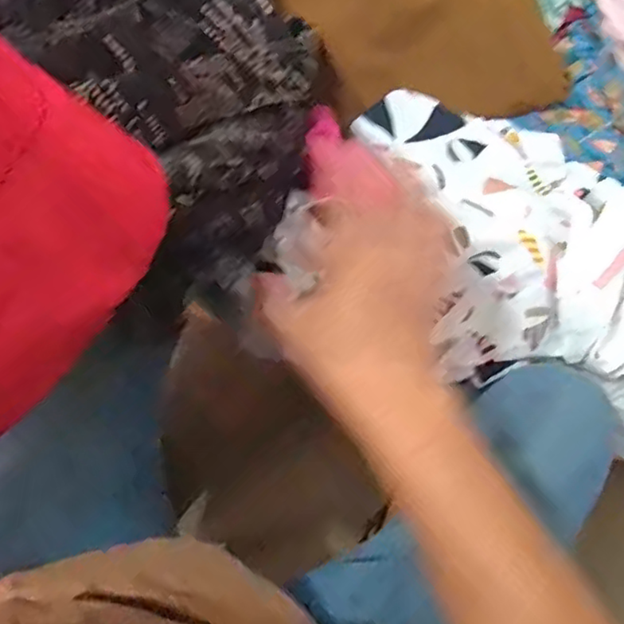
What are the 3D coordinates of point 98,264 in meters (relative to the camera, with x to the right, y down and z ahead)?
(-0.125, -0.030, 0.386)

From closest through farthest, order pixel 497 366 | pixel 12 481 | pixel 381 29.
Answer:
pixel 12 481
pixel 497 366
pixel 381 29

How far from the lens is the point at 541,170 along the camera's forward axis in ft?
1.805

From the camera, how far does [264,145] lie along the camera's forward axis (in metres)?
0.556

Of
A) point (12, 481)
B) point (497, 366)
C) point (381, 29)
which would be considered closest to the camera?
point (12, 481)

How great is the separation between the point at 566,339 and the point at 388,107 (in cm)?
28.4

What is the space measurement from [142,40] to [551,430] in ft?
1.515

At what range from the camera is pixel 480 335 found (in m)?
0.565

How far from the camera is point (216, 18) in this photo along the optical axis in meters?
0.543

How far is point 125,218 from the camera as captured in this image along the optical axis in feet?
1.268

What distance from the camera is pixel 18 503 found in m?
0.506

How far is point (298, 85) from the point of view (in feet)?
1.902

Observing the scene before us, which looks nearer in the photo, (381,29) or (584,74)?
(584,74)

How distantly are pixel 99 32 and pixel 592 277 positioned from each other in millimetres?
477

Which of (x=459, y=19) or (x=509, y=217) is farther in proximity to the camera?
(x=459, y=19)

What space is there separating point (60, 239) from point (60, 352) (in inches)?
3.11

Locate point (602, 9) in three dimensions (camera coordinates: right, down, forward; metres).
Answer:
(0.277, -0.289, 0.541)

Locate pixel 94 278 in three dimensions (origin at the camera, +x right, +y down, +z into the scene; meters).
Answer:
(-0.128, -0.022, 0.389)

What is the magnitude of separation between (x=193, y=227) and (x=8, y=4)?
0.310 m

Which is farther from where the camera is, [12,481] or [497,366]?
[497,366]

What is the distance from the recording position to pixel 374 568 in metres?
0.515

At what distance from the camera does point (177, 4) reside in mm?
534

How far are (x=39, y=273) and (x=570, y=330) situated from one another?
430mm
